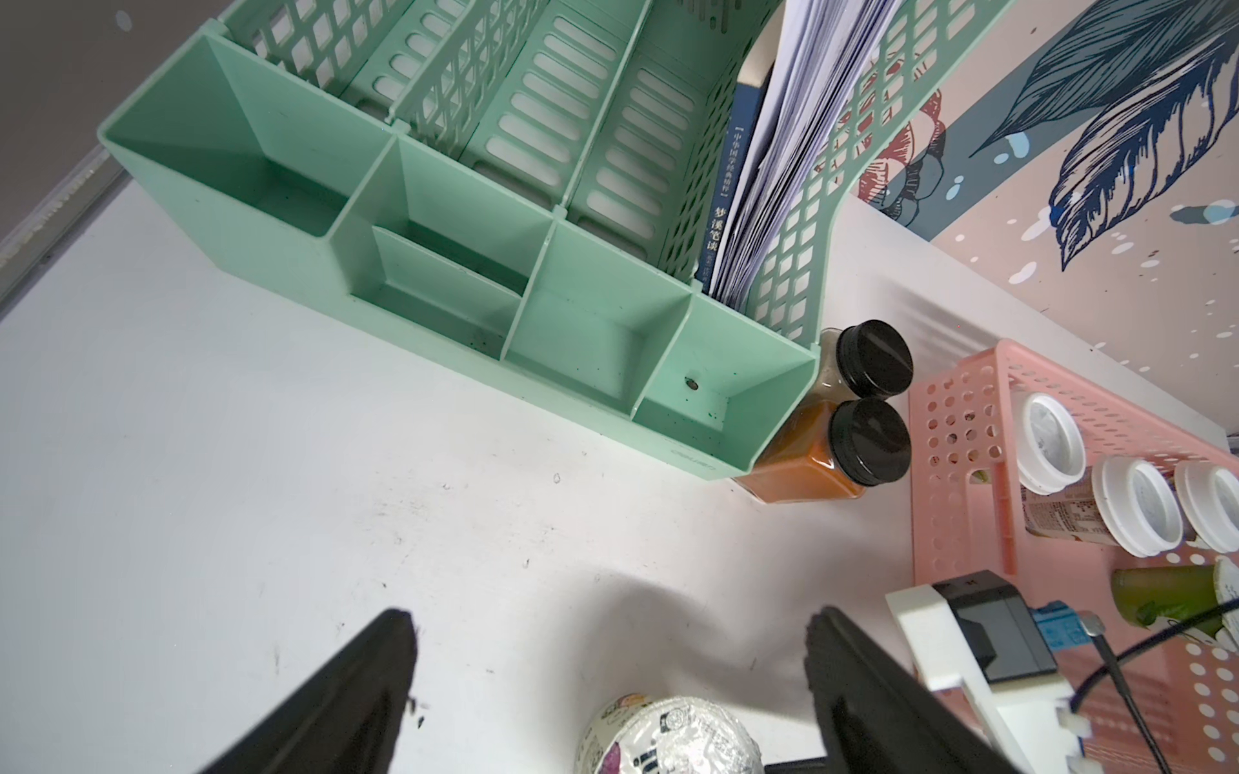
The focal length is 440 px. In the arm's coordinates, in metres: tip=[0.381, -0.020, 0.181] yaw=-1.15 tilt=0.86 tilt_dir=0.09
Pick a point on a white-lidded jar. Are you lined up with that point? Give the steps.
White-lidded jar: pixel (1047, 433)
Going straight down, the gripper lands at: (508, 571)
Error right in the image: about 0.379 m
Error up in the image: about 0.082 m
Image right, in the arm's axes = (cos(yaw), sin(yaw)) = (cos(-1.15), sin(-1.15)) = (0.408, -0.913)
Image up, in the arm's axes = (-sin(yaw), cos(yaw)) = (0.913, 0.408)
Move = error right * image right + error up * image up = 0.379 * (0.408, -0.913) + 0.082 * (0.913, 0.408) = (0.229, -0.313) m
Goal = tip + move = (0.381, -0.020) + (0.229, -0.313) = (0.610, -0.333) m
Length of the move = sqrt(0.229^2 + (-0.313)^2) = 0.388 m
Lined up (within 0.02 m)? 0.388 >= 0.02, so no
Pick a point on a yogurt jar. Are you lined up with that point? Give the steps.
Yogurt jar: pixel (668, 734)
Going straight down, the gripper lands at: (508, 571)
Error right in the image: about 0.069 m
Error up in the image: about -0.064 m
Image right, in the arm's axes = (cos(yaw), sin(yaw)) = (cos(-1.15), sin(-1.15)) = (0.408, -0.913)
Image up, in the arm's axes = (-sin(yaw), cos(yaw)) = (0.913, 0.408)
Move = error right * image right + error up * image up = 0.069 * (0.408, -0.913) + (-0.064) * (0.913, 0.408) = (-0.030, -0.089) m
Goal = tip + move = (0.381, -0.020) + (-0.030, -0.089) = (0.351, -0.109) m
Length of the move = sqrt((-0.030)^2 + (-0.089)^2) = 0.094 m
Lined up (within 0.02 m)? 0.094 >= 0.02, so no
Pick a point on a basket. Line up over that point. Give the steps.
Basket: pixel (449, 168)
Going straight down, the gripper lands at: (508, 571)
Error right in the image: about -0.051 m
Error up in the image: about 0.173 m
Image right, in the arm's axes = (cos(yaw), sin(yaw)) = (cos(-1.15), sin(-1.15)) = (0.408, -0.913)
Image up, in the arm's axes = (-sin(yaw), cos(yaw)) = (0.913, 0.408)
Move = error right * image right + error up * image up = -0.051 * (0.408, -0.913) + 0.173 * (0.913, 0.408) = (0.137, 0.117) m
Goal = tip + move = (0.381, -0.020) + (0.137, 0.117) = (0.518, 0.097) m
Length of the move = sqrt(0.137^2 + 0.117^2) = 0.180 m
Lined up before the move (within 0.02 m)? 0.180 >= 0.02, so no
